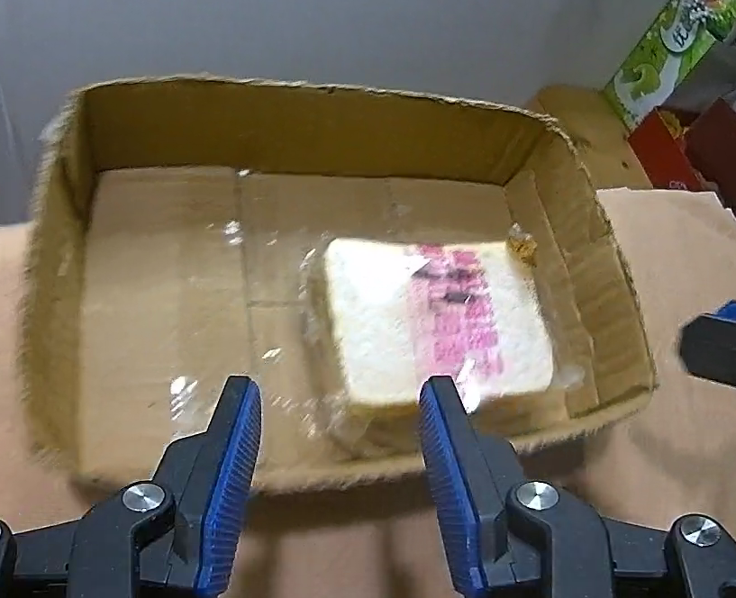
> Would you say the spot at pixel (607,365) or the spot at pixel (99,524) is farther from the camera?
The spot at pixel (607,365).
> Please compare the spot at pixel (479,484) and the spot at pixel (137,58) and say which is nearer to the camera.
The spot at pixel (479,484).
> Could you estimate how far the spot at pixel (149,260) is from the camera?
24.3 cm.
> Camera distance of the spot at pixel (387,551)?
22.6 cm.
> What's the z-distance of the spot at pixel (28,77) from the camera?
55.5 cm.
